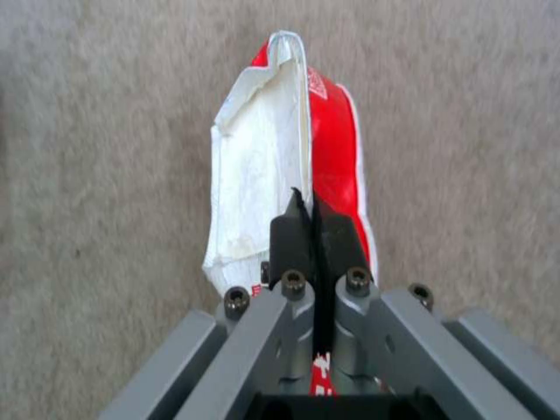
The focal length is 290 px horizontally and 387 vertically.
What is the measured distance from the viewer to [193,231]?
0.678ft

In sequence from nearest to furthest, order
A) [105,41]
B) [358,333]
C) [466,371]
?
[466,371], [358,333], [105,41]

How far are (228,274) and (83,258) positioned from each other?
0.121 metres

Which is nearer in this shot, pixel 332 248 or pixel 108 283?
pixel 332 248

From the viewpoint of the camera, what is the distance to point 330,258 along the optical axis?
0.328 feet

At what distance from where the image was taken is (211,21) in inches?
10.18

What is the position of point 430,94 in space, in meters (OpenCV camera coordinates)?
(0.118, -0.069, 0.223)

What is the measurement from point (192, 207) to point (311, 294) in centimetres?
14.4

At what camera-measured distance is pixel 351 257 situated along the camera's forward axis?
101 mm

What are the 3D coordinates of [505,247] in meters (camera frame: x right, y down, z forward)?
(0.150, 0.018, 0.190)

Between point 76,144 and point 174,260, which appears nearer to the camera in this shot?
point 174,260

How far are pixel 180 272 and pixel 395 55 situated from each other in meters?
0.213

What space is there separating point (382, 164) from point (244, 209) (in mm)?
107

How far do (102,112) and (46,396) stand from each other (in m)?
0.163

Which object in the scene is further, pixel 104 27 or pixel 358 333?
pixel 104 27

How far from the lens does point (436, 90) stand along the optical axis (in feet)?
0.734

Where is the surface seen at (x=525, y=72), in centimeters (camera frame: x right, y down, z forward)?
(19.2, -8.2, 22.2)

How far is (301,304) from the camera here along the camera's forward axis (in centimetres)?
8.7

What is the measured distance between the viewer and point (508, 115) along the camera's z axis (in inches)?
8.42

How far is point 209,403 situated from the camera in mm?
56

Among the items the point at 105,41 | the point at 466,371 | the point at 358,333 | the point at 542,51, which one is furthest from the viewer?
the point at 105,41

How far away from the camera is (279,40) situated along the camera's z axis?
162 millimetres

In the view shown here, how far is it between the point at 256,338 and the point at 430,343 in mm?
41
